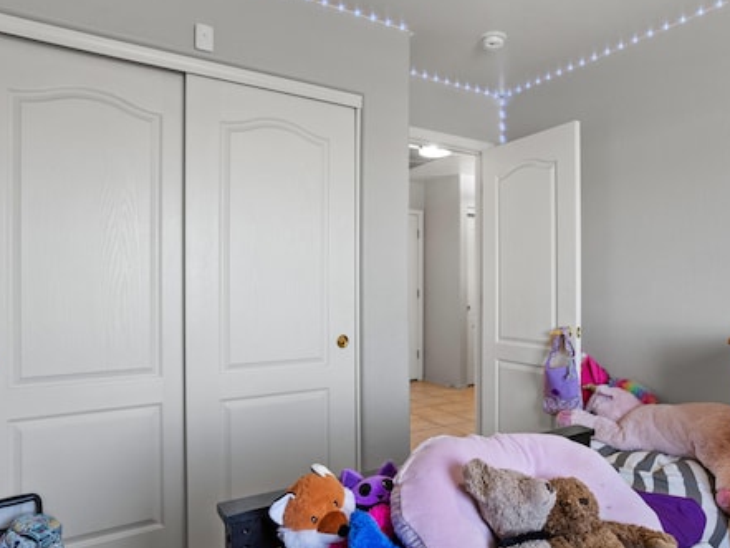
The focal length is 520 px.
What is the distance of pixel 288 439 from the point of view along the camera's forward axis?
2.41m

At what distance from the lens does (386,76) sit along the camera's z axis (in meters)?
2.64

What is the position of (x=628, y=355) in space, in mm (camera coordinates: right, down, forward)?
(1467, 452, 2783)

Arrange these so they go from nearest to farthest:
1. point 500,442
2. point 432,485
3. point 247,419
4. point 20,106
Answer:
1. point 432,485
2. point 500,442
3. point 20,106
4. point 247,419

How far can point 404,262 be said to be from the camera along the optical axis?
2656mm

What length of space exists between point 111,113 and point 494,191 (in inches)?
85.9

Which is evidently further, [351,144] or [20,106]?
[351,144]

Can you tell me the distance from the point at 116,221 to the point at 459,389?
4539 mm

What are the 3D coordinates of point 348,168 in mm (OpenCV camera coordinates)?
(-75, -517, 2554)

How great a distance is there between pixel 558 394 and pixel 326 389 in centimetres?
121

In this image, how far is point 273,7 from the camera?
236 centimetres

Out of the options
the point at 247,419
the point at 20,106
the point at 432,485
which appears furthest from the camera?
the point at 247,419

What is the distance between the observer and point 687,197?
2507 mm

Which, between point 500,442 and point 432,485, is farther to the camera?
point 500,442

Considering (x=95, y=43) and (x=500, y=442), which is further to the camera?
(x=95, y=43)

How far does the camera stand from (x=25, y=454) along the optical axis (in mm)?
1941

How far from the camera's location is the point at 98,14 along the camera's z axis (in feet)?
6.60

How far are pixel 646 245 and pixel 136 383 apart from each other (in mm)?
2553

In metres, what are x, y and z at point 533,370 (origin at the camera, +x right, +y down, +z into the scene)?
(0.99, 0.56, 2.96)

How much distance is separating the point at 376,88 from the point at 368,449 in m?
1.80

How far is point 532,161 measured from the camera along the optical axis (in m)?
3.00

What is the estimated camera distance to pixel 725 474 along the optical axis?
76.4 inches

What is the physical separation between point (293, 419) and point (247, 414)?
0.22 meters
